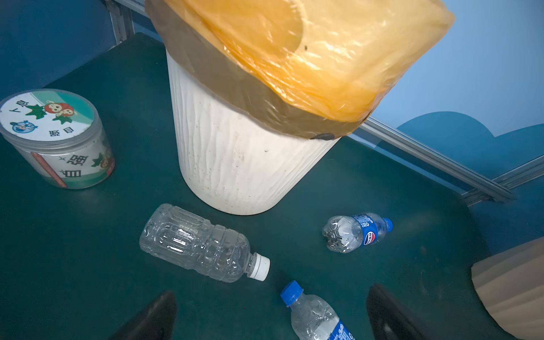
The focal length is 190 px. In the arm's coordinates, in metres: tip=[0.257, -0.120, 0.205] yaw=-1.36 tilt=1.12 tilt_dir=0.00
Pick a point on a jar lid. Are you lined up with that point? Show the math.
Jar lid: at (46, 117)
Spot straight below the gripper: (209, 311)
Offset right in the image: about -0.209 m
Offset up in the image: about 0.159 m
Image right, in the arm's axes = (cos(yaw), sin(yaw)) = (cos(-1.36), sin(-1.36)) = (0.209, -0.978)
Image up, in the arm's axes = (-sin(yaw), cos(yaw)) = (0.978, 0.209)
Move = offset right * image right + offset up * image up = -0.209 * (0.209, -0.978) + 0.159 * (0.978, 0.209) = (0.112, 0.238) m
Goal = tip + move = (0.257, -0.120) + (0.112, 0.238) = (0.369, 0.118) m
Length of the move = sqrt(0.112^2 + 0.238^2) = 0.263 m
Lined up (within 0.02 m)? 0.263 >= 0.02, so no
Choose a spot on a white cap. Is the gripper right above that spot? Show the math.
White cap: at (261, 267)
Spot straight below the gripper: (209, 311)
Offset right in the image: about 0.054 m
Offset up in the image: about 0.046 m
Image right, in the arm's axes = (cos(yaw), sin(yaw)) = (cos(-1.36), sin(-1.36)) = (0.209, -0.978)
Image up, in the arm's axes = (-sin(yaw), cos(yaw)) = (0.978, 0.209)
Move = offset right * image right + offset up * image up = 0.054 * (0.209, -0.978) + 0.046 * (0.978, 0.209) = (0.056, -0.043) m
Goal = tip + move = (0.257, -0.120) + (0.056, -0.043) = (0.313, -0.163) m
Length of the move = sqrt(0.056^2 + (-0.043)^2) = 0.071 m
Lined up (within 0.02 m)? 0.071 >= 0.02, so no
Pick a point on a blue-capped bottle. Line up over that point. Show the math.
Blue-capped bottle: at (348, 231)
Spot straight below the gripper: (209, 311)
Offset right in the image: about 0.204 m
Offset up in the image: about 0.107 m
Image right, in the arm's axes = (cos(yaw), sin(yaw)) = (cos(-1.36), sin(-1.36)) = (0.209, -0.978)
Image up, in the arm's axes = (-sin(yaw), cos(yaw)) = (0.978, 0.209)
Move = offset right * image right + offset up * image up = 0.204 * (0.209, -0.978) + 0.107 * (0.978, 0.209) = (0.147, -0.177) m
Goal = tip + move = (0.257, -0.120) + (0.147, -0.177) = (0.404, -0.297) m
Length of the move = sqrt(0.147^2 + (-0.177)^2) = 0.230 m
Lined up before the move (within 0.02 m)? 0.230 >= 0.02, so no
